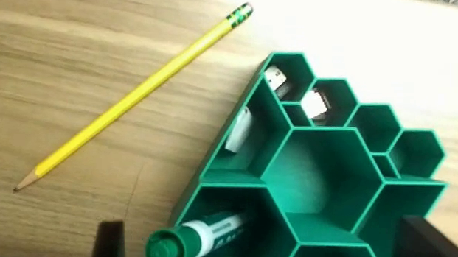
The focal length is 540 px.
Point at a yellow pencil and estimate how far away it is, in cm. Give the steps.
Location: (240, 15)
Opposite edges: (14, 189), (251, 6)
Span in the image = √((251 − 14)² + (189 − 6)²) = 299 px
Physical span ≈ 18.7 cm
Depth = focal length × physical span ÷ span in the image = 540 × 18.7 ÷ 299 = 33.8 cm
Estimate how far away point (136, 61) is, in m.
0.338
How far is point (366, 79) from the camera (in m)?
0.331
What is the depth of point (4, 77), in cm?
34.4
